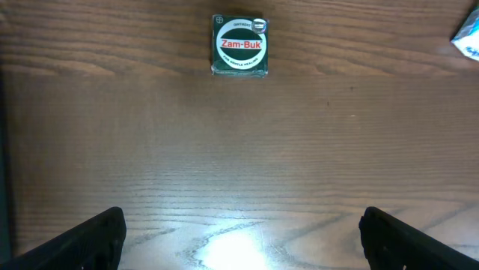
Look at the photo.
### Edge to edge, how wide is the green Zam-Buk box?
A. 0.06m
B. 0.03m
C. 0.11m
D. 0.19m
A

